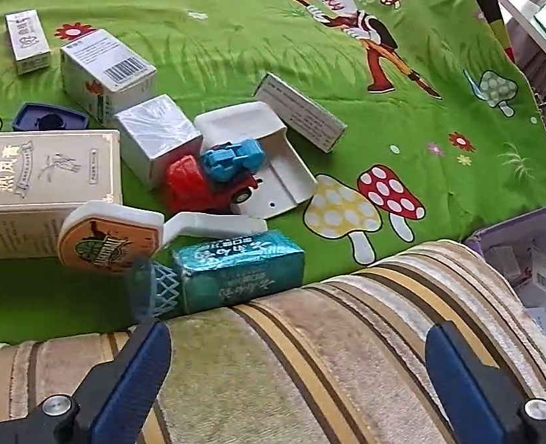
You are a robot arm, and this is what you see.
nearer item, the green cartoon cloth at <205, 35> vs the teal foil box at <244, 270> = The teal foil box
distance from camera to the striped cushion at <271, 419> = 13.5 centimetres
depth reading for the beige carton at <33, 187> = 17.2 centimetres
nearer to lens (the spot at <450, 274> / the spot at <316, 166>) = The spot at <450, 274>
